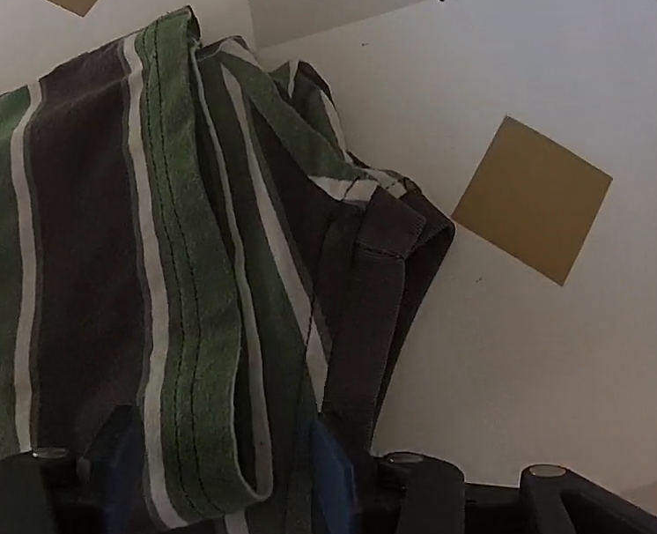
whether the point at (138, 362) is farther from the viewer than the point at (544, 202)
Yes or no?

No.

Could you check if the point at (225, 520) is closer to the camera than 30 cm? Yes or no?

Yes.

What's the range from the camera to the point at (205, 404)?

14.8 cm.

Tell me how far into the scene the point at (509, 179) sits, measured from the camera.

20.8 cm.

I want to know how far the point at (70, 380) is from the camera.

17.0 cm.

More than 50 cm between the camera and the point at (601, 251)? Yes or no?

No.

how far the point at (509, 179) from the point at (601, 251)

3.8 cm.

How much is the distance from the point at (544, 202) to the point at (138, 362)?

13.3 cm.

